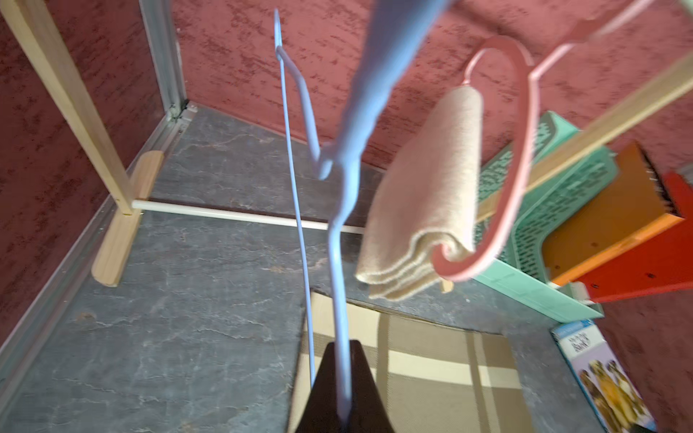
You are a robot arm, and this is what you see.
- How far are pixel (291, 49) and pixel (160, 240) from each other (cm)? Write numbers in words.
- Thirty-eight centimetres.
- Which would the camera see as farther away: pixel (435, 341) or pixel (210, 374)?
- Pixel (435, 341).
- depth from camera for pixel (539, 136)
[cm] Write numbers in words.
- Fifty-one centimetres.
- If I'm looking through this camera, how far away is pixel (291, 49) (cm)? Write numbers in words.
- Forty-six centimetres.
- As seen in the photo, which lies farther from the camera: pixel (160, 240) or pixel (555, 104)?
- Pixel (555, 104).
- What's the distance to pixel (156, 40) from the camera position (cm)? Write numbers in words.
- Forty-two centimetres.
